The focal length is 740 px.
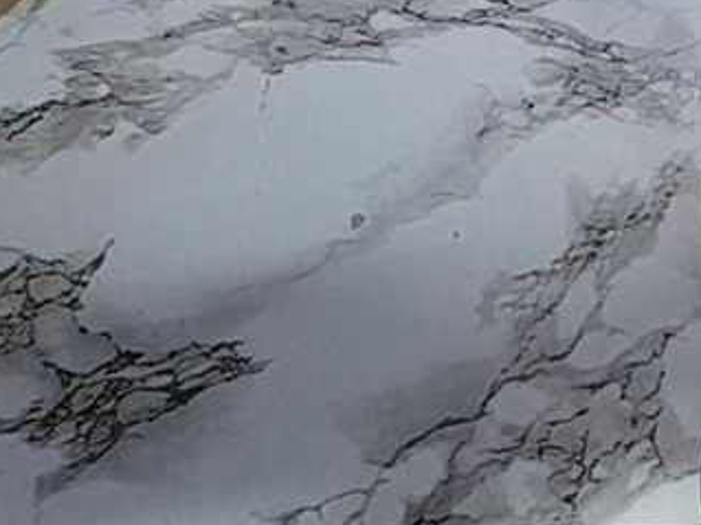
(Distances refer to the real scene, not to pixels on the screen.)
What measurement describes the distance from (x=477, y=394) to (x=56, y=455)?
0.419 feet

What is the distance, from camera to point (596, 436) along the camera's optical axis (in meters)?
0.232

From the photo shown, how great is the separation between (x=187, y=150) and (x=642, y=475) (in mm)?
185

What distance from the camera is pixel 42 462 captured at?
187mm

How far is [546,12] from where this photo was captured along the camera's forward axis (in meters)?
0.297

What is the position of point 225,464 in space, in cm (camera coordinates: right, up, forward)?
(-3.6, -5.5, 20.0)

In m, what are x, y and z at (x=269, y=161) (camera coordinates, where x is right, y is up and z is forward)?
(-0.026, 0.032, 0.237)

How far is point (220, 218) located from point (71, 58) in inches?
3.04

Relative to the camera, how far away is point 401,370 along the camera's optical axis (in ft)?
0.732

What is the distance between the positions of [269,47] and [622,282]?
0.498 feet

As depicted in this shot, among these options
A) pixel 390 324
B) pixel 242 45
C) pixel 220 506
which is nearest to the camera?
pixel 220 506

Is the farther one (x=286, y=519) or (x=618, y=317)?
(x=618, y=317)

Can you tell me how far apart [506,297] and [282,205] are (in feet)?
0.260

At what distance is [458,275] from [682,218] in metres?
0.106

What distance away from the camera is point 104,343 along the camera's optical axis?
20.3 cm

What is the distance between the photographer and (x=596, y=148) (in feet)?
0.907

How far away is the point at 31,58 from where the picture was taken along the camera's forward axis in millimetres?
228

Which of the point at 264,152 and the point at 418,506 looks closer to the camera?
the point at 418,506

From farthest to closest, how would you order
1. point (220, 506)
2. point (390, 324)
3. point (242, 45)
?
point (242, 45)
point (390, 324)
point (220, 506)

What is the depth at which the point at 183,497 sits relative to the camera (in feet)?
0.635

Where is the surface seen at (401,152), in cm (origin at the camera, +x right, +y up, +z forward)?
(1.7, 3.7, 25.1)

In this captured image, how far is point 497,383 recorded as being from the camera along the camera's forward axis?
9.05 inches

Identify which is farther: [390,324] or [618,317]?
[618,317]
